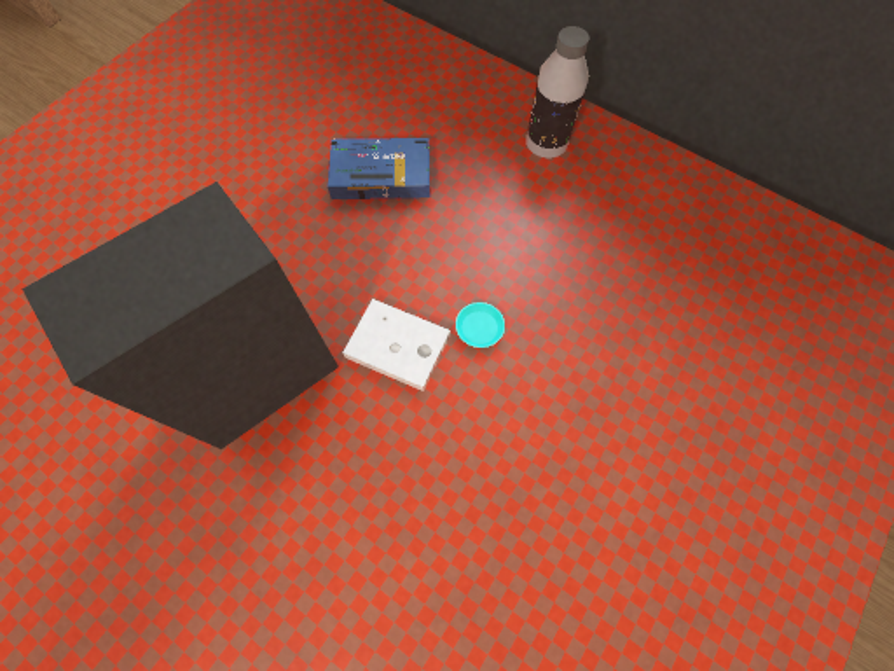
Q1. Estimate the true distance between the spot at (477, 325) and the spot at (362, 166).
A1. 9 inches

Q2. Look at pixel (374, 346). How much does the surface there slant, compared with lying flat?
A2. 0°

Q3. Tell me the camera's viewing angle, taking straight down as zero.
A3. 23°

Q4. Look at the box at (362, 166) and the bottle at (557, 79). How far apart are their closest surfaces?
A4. 5 inches

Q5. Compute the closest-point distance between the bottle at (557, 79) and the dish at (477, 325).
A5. 8 inches

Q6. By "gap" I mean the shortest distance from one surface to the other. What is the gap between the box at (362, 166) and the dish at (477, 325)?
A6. 6 inches

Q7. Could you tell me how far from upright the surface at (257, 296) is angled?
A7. 0°

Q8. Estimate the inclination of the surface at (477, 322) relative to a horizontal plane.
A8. 1°

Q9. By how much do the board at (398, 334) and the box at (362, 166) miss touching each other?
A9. 5 inches

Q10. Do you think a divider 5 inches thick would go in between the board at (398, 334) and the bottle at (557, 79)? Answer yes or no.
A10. yes

